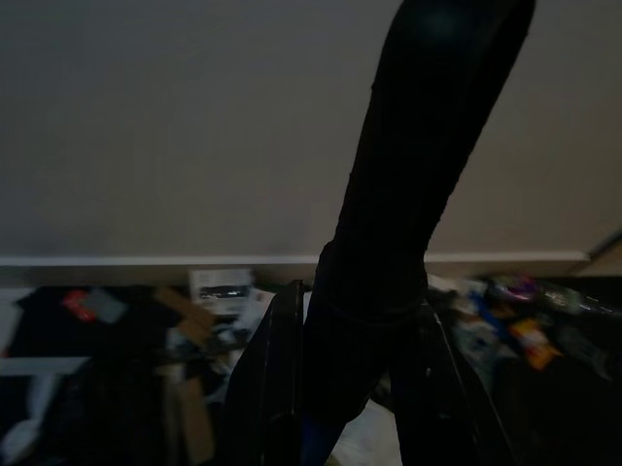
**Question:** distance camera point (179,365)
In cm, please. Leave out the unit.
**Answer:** 64.2

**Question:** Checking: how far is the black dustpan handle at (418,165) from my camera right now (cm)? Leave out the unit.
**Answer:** 5.6

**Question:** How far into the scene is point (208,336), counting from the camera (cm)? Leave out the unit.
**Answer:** 67.0

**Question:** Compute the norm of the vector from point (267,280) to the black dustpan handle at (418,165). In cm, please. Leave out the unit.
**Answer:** 69.9

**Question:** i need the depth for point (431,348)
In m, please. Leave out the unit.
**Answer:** 0.079

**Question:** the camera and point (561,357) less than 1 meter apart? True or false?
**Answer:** true

